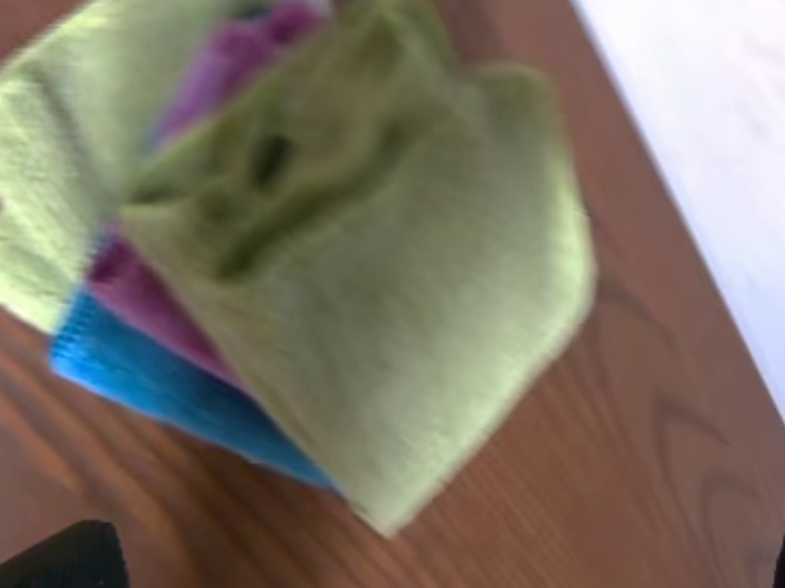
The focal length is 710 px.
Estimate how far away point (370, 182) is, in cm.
20.5
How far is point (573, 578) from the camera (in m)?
0.440
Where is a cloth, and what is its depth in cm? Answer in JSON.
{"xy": [357, 221], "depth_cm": 20.4}
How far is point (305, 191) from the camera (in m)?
0.198
